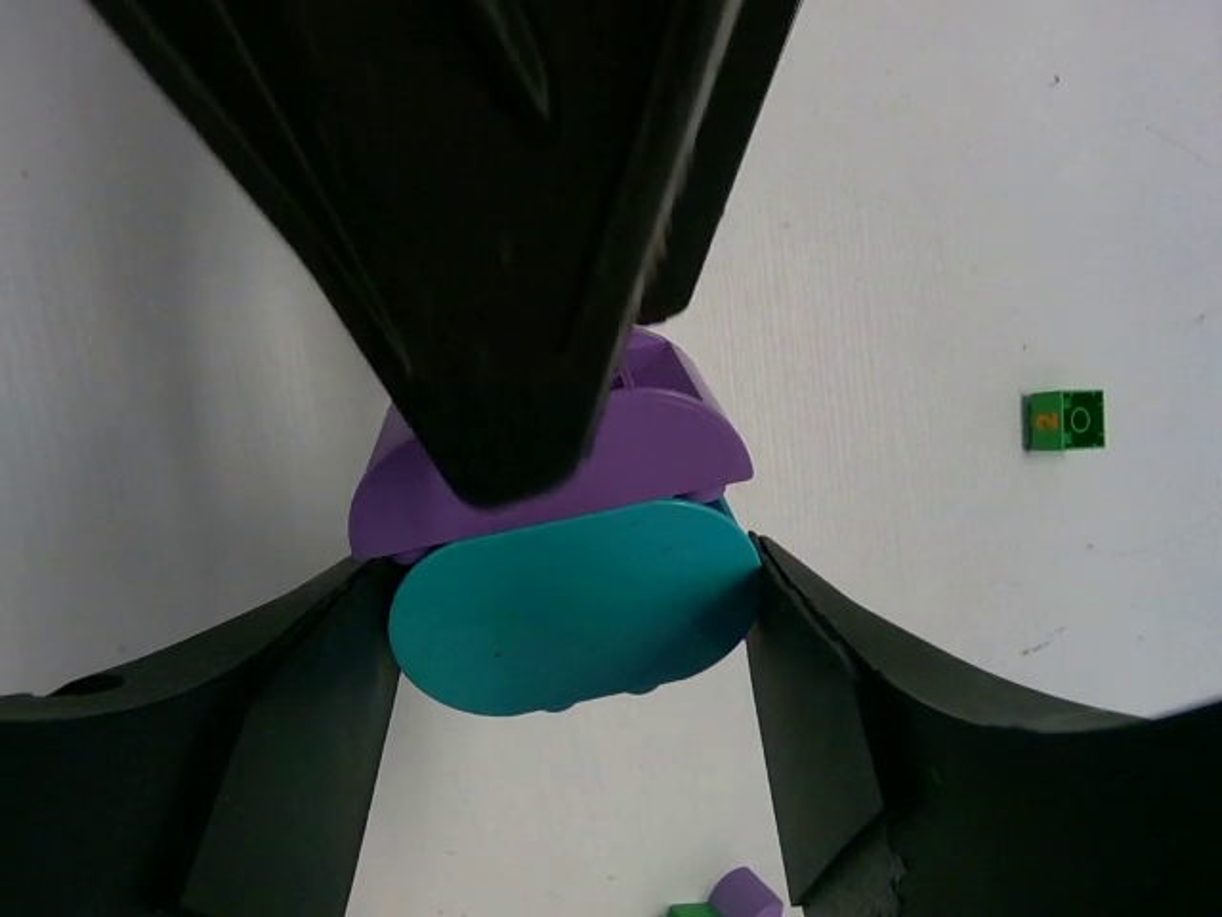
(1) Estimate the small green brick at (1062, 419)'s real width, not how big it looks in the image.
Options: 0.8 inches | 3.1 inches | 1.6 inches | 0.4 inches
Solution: 1.6 inches
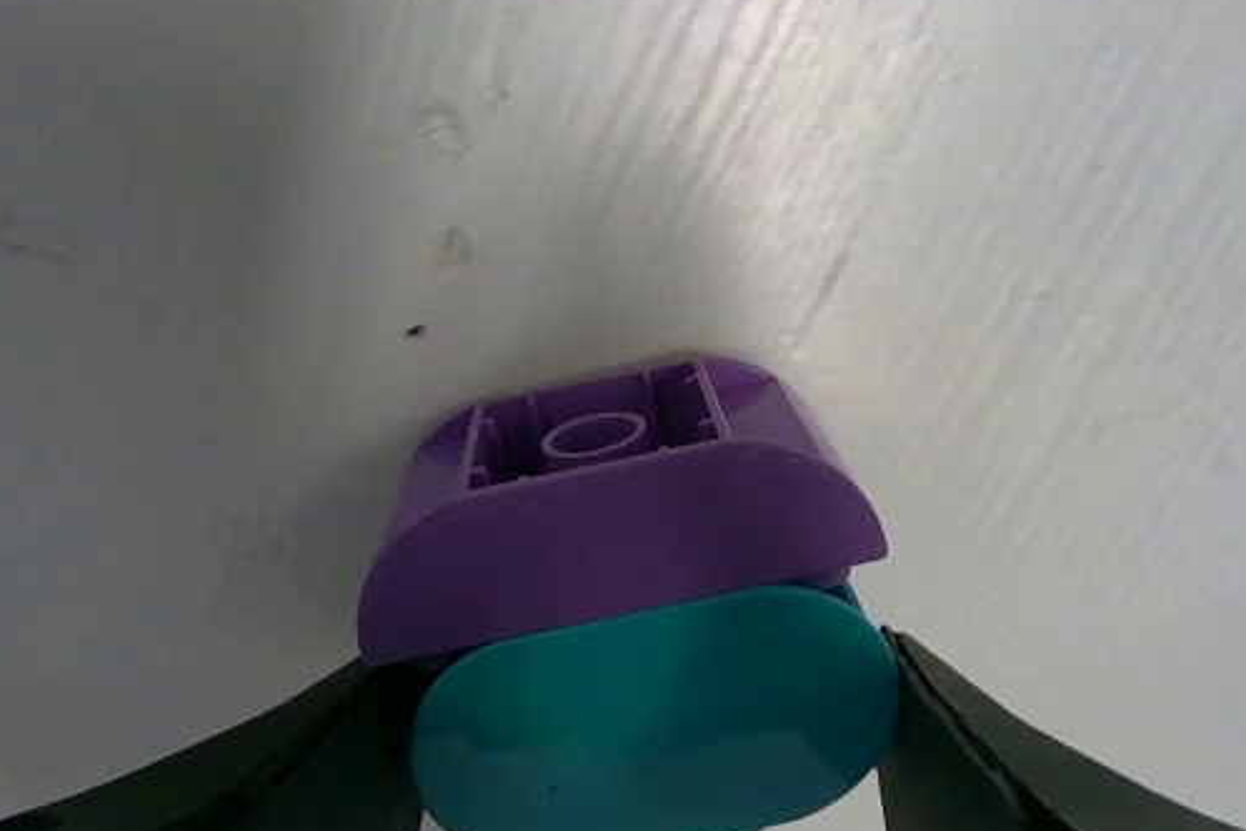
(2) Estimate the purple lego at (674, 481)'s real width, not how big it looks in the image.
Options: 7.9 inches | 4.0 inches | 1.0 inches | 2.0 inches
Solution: 2.0 inches
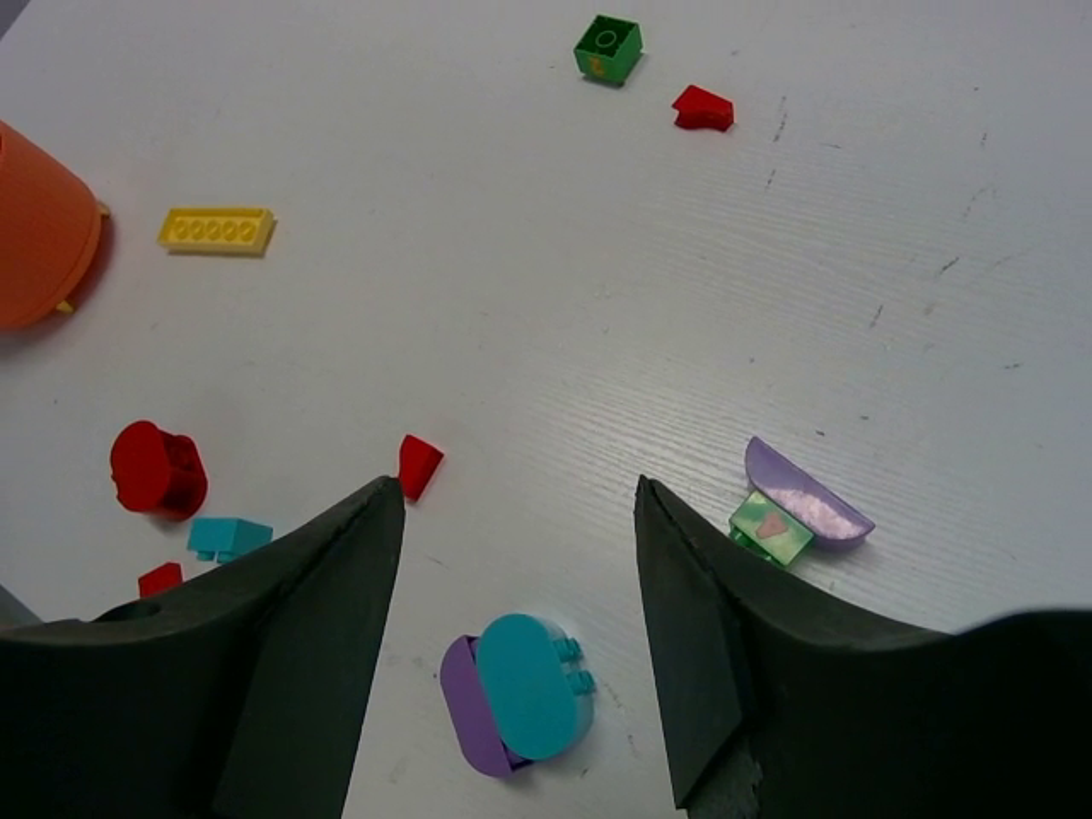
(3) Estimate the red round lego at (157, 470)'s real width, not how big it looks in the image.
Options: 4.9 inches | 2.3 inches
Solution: 2.3 inches
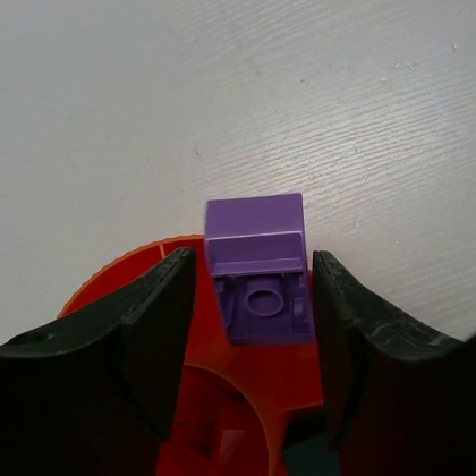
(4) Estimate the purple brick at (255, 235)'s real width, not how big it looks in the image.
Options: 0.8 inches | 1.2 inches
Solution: 1.2 inches
